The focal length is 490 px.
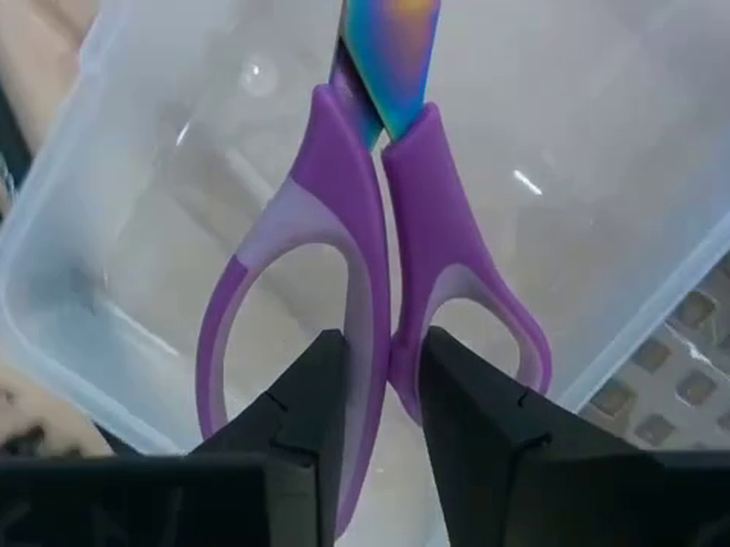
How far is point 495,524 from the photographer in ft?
0.224

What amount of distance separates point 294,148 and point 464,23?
0.058m

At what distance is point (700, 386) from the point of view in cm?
14.8

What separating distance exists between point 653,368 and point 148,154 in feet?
0.538

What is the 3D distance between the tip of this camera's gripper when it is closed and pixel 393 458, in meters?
0.067

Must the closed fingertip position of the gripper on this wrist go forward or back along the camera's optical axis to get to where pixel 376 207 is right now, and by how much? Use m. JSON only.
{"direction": "back", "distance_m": 0.020}

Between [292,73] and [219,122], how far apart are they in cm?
2.6

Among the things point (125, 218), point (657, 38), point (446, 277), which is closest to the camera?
point (446, 277)

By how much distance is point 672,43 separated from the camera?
0.134 metres

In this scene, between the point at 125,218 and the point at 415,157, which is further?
the point at 125,218

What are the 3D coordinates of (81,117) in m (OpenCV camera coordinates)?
(-0.088, -0.048, 0.149)

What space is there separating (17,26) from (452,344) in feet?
0.517

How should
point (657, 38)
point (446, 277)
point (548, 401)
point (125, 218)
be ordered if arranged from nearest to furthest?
point (548, 401) < point (446, 277) < point (657, 38) < point (125, 218)

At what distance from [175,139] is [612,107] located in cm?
12.6

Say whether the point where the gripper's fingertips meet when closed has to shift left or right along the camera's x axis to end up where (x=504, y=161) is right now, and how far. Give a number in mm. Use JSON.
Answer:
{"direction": "right", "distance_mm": 33}

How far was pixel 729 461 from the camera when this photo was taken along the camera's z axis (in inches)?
1.47

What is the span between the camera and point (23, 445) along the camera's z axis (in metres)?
0.169

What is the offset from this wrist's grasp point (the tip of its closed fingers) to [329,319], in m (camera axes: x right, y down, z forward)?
(-0.017, -0.005, 0.044)

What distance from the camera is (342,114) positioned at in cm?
8.4

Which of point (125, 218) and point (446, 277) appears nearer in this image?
point (446, 277)

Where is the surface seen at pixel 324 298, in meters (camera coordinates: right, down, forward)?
(-0.013, 0.008, 0.152)

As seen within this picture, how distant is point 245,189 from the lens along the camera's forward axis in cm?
14.9

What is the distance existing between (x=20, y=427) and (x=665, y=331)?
8.53 inches

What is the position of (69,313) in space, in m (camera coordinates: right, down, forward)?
(-0.100, 0.014, 0.163)

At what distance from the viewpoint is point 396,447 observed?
16.1 cm

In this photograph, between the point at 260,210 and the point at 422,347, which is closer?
the point at 422,347

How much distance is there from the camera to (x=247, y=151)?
0.147m
